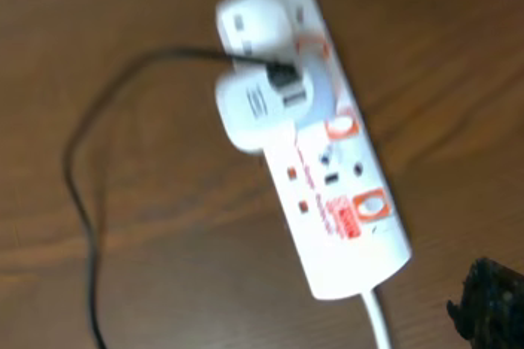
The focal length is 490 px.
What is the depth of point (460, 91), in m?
0.316
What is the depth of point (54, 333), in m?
0.363
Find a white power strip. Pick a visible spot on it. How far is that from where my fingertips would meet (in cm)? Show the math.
Where the fingertips would meet: at (198, 320), depth ~ 9.5 cm
White power strip: at (291, 117), depth ~ 28.3 cm
Forward = object depth - fingertip depth = 28.3 - 9.5 = 18.8 cm
Right of the fingertips ~ 5.4 cm
Down from the fingertips ~ -5.0 cm
Total distance = sqrt(forward**2 + right**2 + down**2) = sqrt(18.8**2 + 5.4**2 + (-5.0)**2) = 20.2 cm
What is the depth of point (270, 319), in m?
0.327
